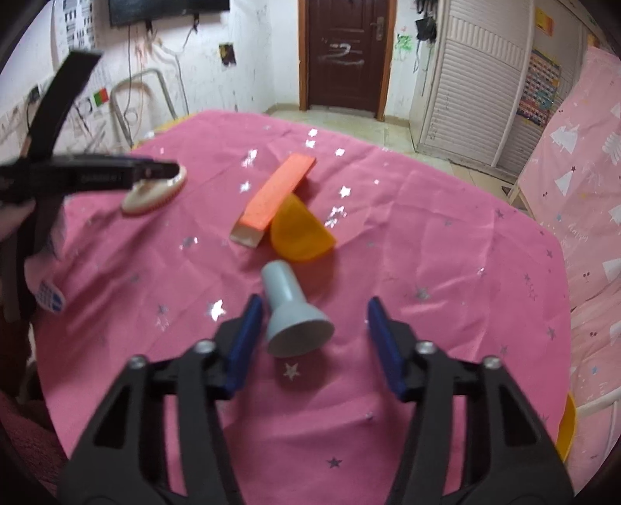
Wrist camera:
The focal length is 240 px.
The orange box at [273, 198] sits 16.0 centimetres from the camera.
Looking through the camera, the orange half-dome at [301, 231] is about 14.2 centimetres away.
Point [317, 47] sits 176.4 centimetres from the camera.
